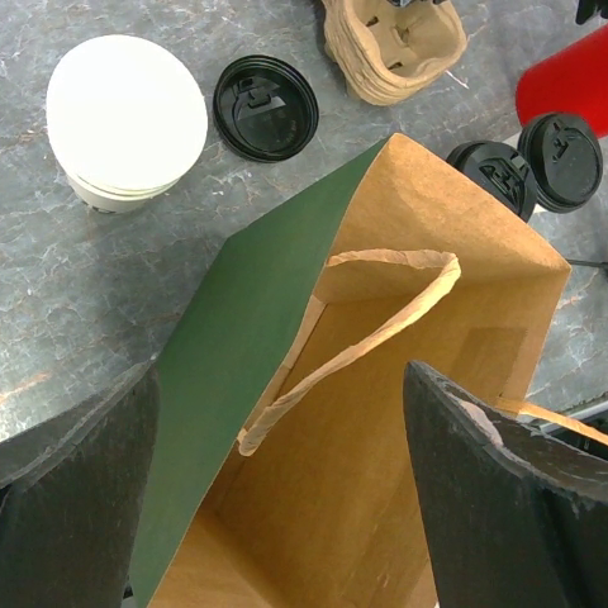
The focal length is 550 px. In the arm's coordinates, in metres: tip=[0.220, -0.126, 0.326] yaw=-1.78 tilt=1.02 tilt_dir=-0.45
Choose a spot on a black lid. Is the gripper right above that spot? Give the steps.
Black lid: pixel (264, 95)
Where the gripper would land: (139, 362)
Error right in the image ≈ 0.099 m
Error up in the image ≈ 0.232 m
Image right, in the arm's axes = (cos(yaw), sin(yaw)) = (cos(-1.78), sin(-1.78)) = (-0.208, -0.978)
Image up, in the arm's axes = (-sin(yaw), cos(yaw)) = (0.978, -0.208)
Move = error right × image right + error up × image up = 0.099 × (-0.208, -0.978) + 0.232 × (0.978, -0.208) = (0.206, -0.145) m
Target = tip + move = (0.220, -0.126) + (0.206, -0.145) = (0.426, -0.271) m
Distance to move = √(0.206² + (-0.145)²) = 0.252 m
Lined up (within 0.02 m)? 0.252 ≥ 0.02, so no
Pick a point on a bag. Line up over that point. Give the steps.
Bag: pixel (331, 300)
Where the gripper would land: (139, 362)
Error right in the image ≈ 0.157 m
Error up in the image ≈ 0.052 m
Image right, in the arm's axes = (cos(yaw), sin(yaw)) = (cos(-1.78), sin(-1.78)) = (-0.208, -0.978)
Image up, in the arm's axes = (-sin(yaw), cos(yaw)) = (0.978, -0.208)
Move = error right × image right + error up × image up = 0.157 × (-0.208, -0.978) + 0.052 × (0.978, -0.208) = (0.018, -0.164) m
Target = tip + move = (0.220, -0.126) + (0.018, -0.164) = (0.238, -0.290) m
Distance to move = √(0.018² + (-0.164)²) = 0.165 m
Lined up before the move (within 0.02 m)? 0.165 ≥ 0.02, so no
